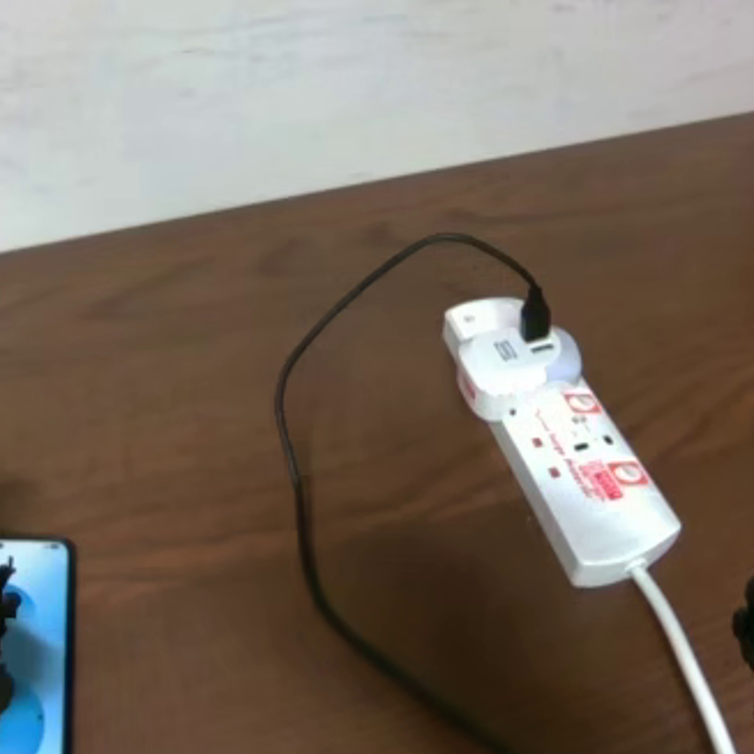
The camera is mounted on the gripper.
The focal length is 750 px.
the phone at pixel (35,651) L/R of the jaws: left
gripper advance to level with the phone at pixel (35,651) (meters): 0.208
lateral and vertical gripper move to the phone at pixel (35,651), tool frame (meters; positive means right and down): (-0.164, 0.225)
